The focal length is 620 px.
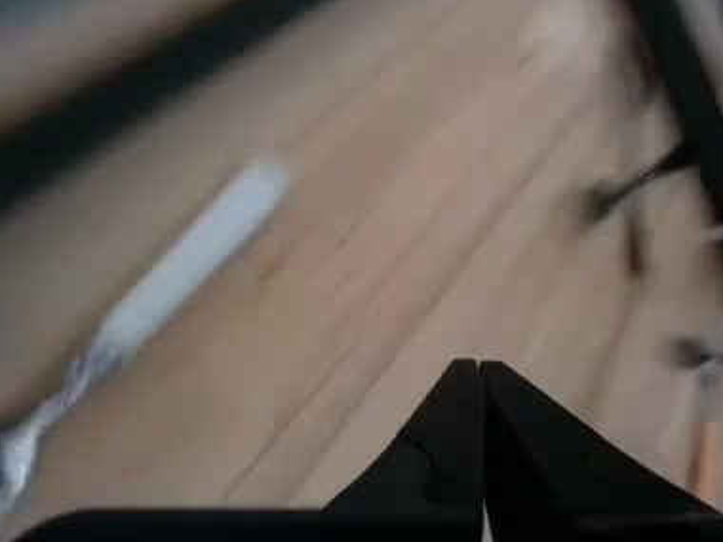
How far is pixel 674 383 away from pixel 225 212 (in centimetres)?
34.6

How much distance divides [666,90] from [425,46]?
0.260m

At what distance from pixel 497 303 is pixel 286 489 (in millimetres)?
142

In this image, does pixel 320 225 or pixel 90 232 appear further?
pixel 320 225

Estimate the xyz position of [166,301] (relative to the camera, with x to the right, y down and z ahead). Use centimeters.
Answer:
(-6.2, 1.0, 20.6)

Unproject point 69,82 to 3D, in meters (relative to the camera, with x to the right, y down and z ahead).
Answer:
(-0.083, -0.054, 0.188)

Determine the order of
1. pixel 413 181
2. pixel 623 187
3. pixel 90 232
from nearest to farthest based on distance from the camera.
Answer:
pixel 90 232, pixel 413 181, pixel 623 187

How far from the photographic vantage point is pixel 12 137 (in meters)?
0.178

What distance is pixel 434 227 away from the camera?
28.7 centimetres

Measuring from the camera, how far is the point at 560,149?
1.175ft

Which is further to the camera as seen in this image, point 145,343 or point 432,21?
point 432,21

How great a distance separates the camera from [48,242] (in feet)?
0.624

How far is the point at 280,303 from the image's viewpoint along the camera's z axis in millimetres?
234

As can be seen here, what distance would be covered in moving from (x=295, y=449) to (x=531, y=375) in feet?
0.473

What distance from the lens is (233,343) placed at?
8.68 inches

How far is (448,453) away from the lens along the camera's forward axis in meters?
0.068

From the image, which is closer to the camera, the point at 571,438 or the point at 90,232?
the point at 571,438

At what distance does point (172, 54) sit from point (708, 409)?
43.9 centimetres

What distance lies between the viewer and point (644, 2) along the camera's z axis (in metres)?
0.428

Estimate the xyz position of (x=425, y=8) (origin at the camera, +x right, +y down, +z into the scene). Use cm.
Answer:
(3.2, -12.8, 30.0)

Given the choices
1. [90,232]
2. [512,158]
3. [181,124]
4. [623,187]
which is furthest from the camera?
[623,187]

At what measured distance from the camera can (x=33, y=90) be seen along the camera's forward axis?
0.182 meters

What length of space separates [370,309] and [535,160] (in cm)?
14.9
